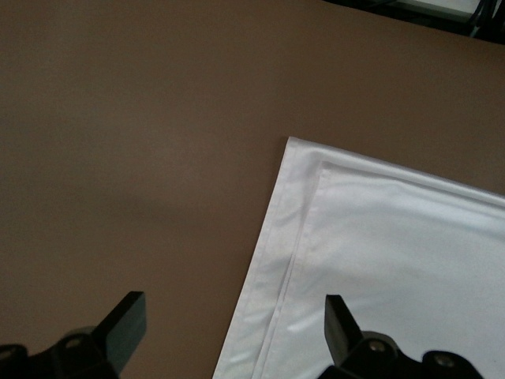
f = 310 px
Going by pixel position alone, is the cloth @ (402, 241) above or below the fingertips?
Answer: above
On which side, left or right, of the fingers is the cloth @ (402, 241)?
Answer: right
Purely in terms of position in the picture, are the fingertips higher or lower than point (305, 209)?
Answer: lower
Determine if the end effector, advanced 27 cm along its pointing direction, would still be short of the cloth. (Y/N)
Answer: N
